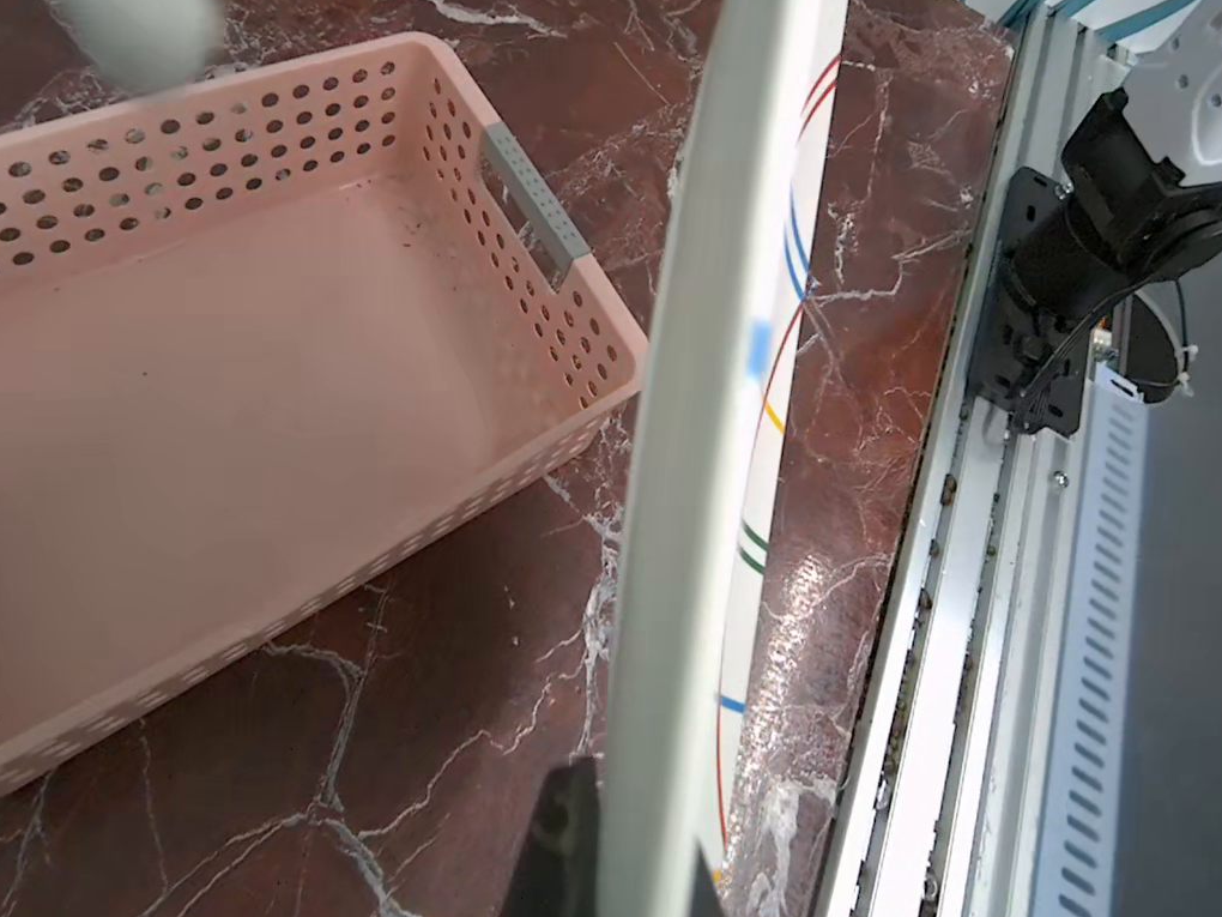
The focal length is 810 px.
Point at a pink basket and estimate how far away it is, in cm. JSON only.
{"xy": [156, 355], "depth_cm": 38.0}
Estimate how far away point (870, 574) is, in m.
0.424
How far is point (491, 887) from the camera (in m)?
0.319
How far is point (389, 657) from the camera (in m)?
0.348
